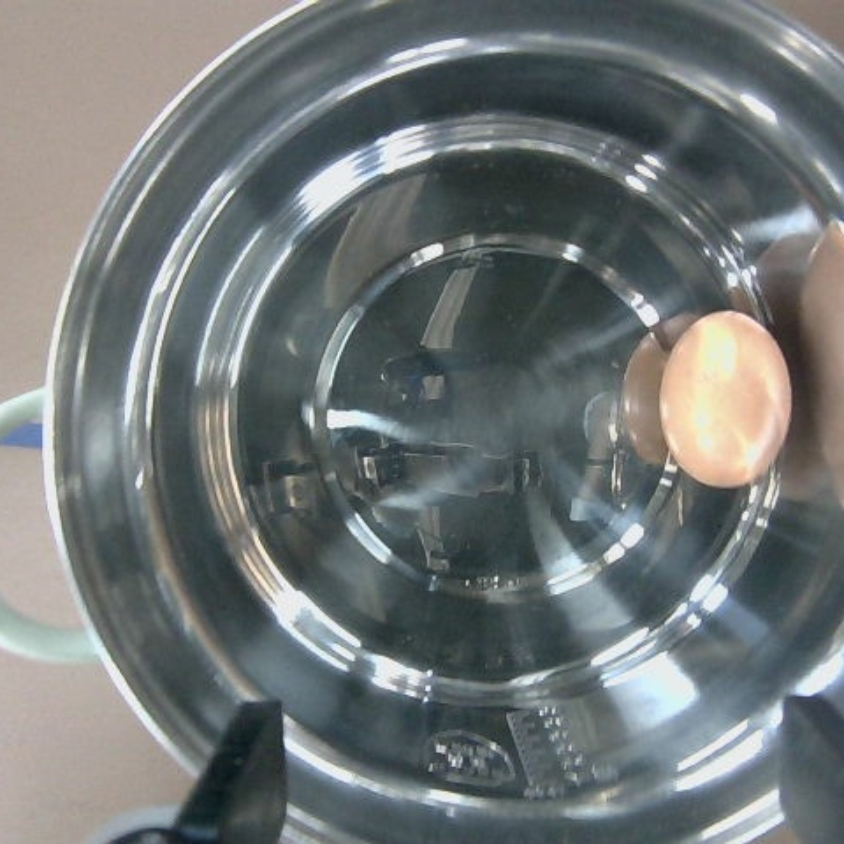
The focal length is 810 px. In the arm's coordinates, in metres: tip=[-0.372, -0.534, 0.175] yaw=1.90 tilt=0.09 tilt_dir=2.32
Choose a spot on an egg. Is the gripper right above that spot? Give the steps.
Egg: at (727, 382)
Going straight down, the gripper lands at: (466, 556)
Gap right in the picture ≈ 0.083 m
Gap up in the picture ≈ 0.064 m
Picture right, in the arm's axes = (cos(yaw), sin(yaw)) = (cos(1.90), sin(1.90)) = (-0.323, 0.946)
Picture up, in the arm's axes = (-sin(yaw), cos(yaw)) = (-0.946, -0.323)
Move = gap right * picture right + gap up * picture up = 0.083 * (-0.323, 0.946) + 0.064 * (-0.946, -0.323) = (-0.087, 0.058) m
New position = tip + move = (-0.372, -0.534) + (-0.087, 0.058) = (-0.459, -0.476) m
Length of the move = sqrt((-0.087)^2 + 0.058^2) = 0.105 m
Lined up (within 0.02 m)? 0.105 >= 0.02, so no
